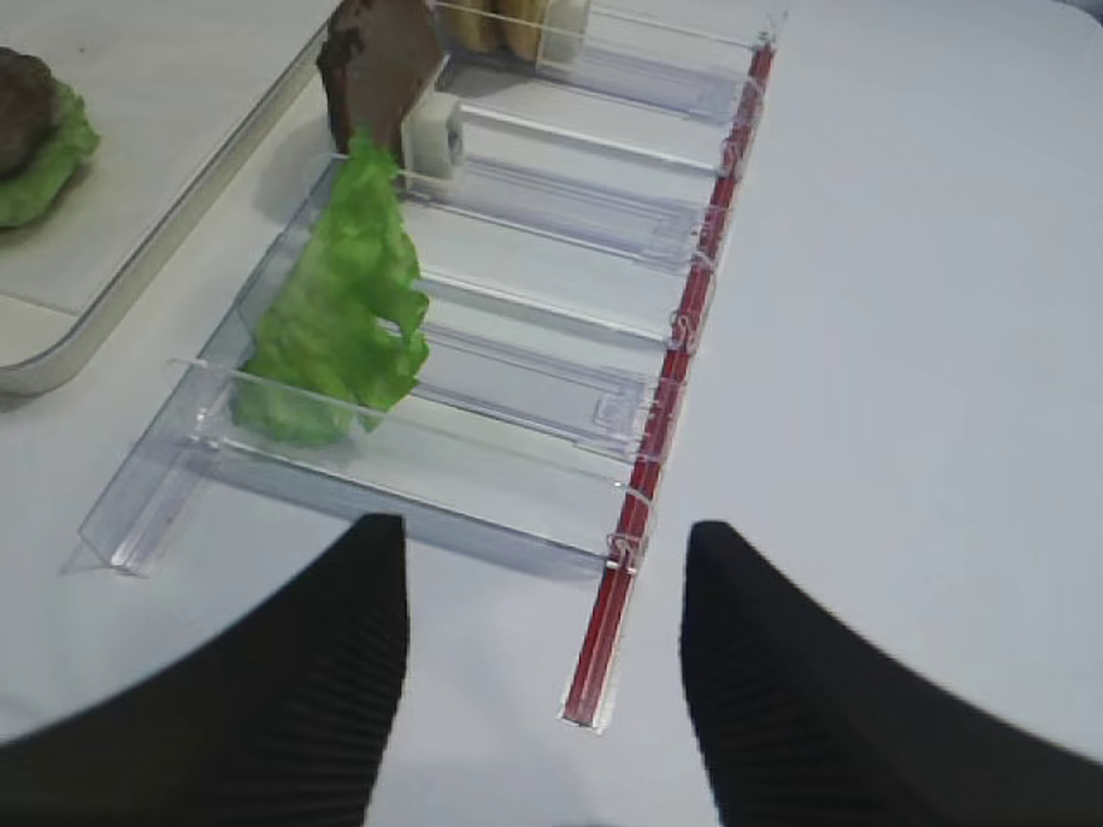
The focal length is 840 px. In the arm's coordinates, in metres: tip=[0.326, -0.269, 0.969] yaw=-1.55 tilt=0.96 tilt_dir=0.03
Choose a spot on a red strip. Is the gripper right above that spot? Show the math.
Red strip: pixel (598, 646)
Where the gripper would land: (551, 768)
Gap right in the image ≈ 0.017 m
Gap up in the image ≈ 0.039 m
Image right, in the arm's axes = (cos(yaw), sin(yaw)) = (cos(-1.55), sin(-1.55)) = (0.021, -1.000)
Image up, in the arm's axes = (-sin(yaw), cos(yaw)) = (1.000, 0.021)
Move = gap right · image right + gap up · image up = 0.017 · (0.021, -1.000) + 0.039 · (1.000, 0.021) = (0.039, -0.016) m
New position = tip + move = (0.326, -0.269) + (0.039, -0.016) = (0.365, -0.285) m
Distance to move = √(0.039² + (-0.016)²) = 0.042 m
Lined up (within 0.02 m)? 0.042 ≥ 0.02, so no
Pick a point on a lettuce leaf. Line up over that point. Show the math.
Lettuce leaf: pixel (28, 193)
Where the gripper would land: (551, 768)
Gap right in the image ≈ -0.224 m
Gap up in the image ≈ 0.221 m
Image right, in the arm's axes = (cos(yaw), sin(yaw)) = (cos(-1.55), sin(-1.55)) = (0.021, -1.000)
Image up, in the arm's axes = (-sin(yaw), cos(yaw)) = (1.000, 0.021)
Move = gap right · image right + gap up · image up = -0.224 · (0.021, -1.000) + 0.221 · (1.000, 0.021) = (0.216, 0.229) m
New position = tip + move = (0.326, -0.269) + (0.216, 0.229) = (0.542, -0.040) m
Distance to move = √(0.216² + 0.229²) = 0.315 m
Lined up before moving (within 0.02 m)? 0.315 ≥ 0.02, so no
